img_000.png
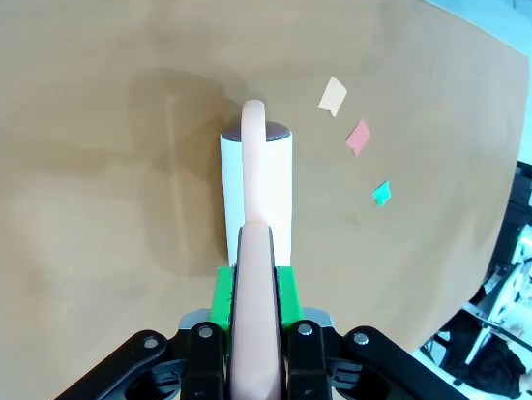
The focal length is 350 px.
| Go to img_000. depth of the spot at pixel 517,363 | 168.8 centimeters. |
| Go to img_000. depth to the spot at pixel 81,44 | 15.0 centimeters. |
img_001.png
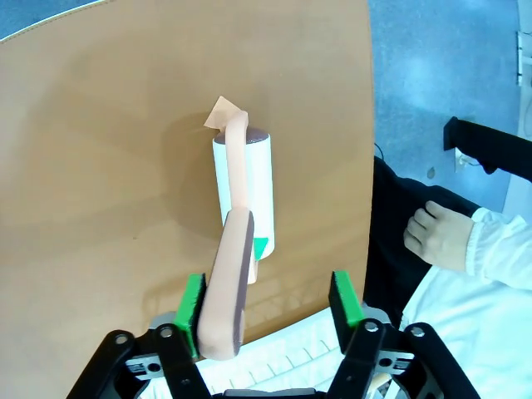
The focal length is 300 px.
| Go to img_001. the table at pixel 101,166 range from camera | 20.7 centimeters. |
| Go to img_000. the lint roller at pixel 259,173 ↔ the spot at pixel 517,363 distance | 249.4 centimeters. |
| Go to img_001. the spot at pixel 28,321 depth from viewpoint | 22.1 centimeters. |
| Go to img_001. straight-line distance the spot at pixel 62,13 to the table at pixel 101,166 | 12.3 centimeters. |
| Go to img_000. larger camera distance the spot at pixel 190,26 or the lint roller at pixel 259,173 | The spot at pixel 190,26. |
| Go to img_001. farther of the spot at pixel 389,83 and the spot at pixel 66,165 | The spot at pixel 389,83. |
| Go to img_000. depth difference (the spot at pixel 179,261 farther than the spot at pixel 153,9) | 6.4 centimeters. |
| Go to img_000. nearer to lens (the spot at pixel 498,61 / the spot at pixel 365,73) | The spot at pixel 365,73. |
